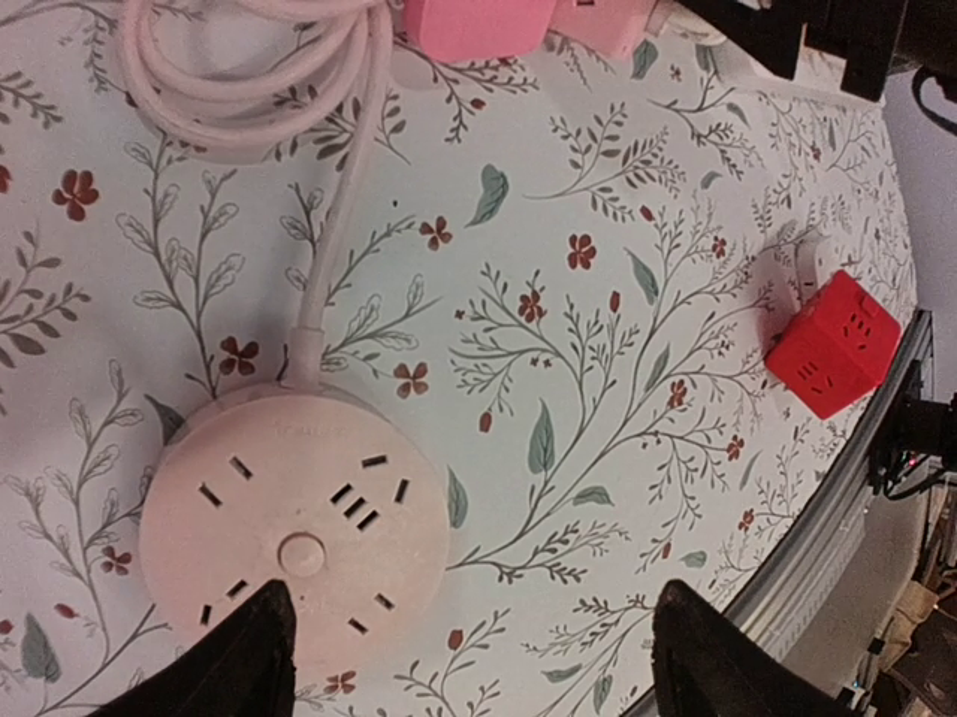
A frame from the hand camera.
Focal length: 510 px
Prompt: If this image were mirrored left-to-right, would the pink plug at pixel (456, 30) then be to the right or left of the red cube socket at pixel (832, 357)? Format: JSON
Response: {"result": "right"}

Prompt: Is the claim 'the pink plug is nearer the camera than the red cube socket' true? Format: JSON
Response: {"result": "yes"}

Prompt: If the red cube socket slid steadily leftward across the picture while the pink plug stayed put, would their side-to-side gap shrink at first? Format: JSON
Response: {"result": "yes"}

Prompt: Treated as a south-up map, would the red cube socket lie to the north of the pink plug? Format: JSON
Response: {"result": "yes"}

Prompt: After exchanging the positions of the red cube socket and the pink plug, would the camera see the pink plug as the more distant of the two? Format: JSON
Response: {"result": "yes"}

